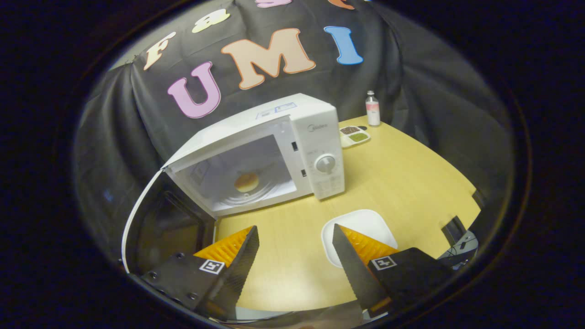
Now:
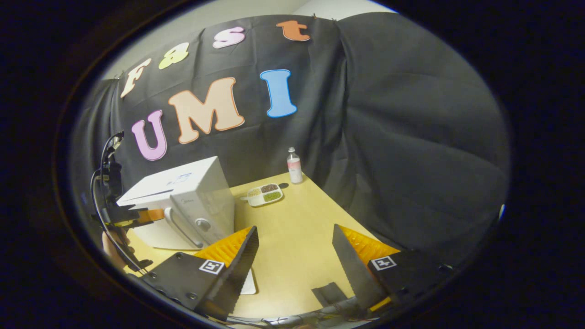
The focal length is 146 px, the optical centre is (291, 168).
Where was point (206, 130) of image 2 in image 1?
[274, 74]
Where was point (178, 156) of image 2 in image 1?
[237, 104]
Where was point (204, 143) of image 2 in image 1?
[269, 88]
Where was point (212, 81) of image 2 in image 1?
[273, 30]
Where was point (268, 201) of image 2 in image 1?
[356, 141]
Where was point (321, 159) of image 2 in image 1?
[385, 107]
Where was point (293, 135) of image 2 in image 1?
[363, 82]
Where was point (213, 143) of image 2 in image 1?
[281, 86]
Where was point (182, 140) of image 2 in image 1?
[243, 85]
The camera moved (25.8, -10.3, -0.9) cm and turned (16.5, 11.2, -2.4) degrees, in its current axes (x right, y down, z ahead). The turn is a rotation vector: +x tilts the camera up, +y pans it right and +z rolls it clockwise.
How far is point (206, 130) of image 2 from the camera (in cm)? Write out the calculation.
Same point in image 1: (274, 74)
Lens distortion: too large to triangulate
Estimated depth ≈ 62.4 cm
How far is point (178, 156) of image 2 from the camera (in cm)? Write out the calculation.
Same point in image 1: (237, 104)
Lens distortion: too large to triangulate
Estimated depth ≈ 62.9 cm
